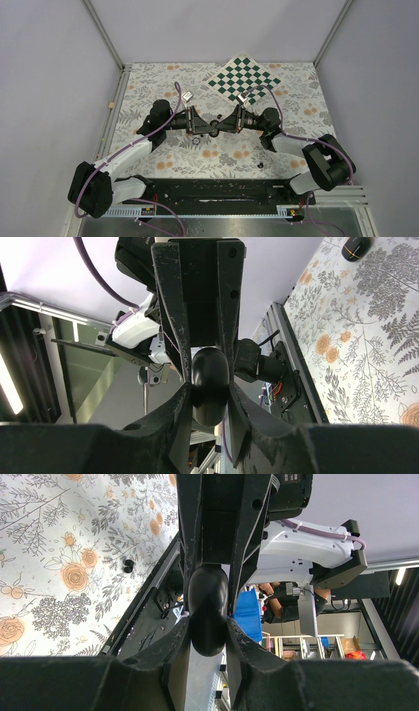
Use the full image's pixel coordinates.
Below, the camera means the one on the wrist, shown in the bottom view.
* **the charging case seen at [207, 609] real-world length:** 5.8 centimetres
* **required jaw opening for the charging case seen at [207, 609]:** 2.1 centimetres
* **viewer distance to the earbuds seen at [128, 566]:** 41.3 centimetres
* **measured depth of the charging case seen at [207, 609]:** 11.9 centimetres
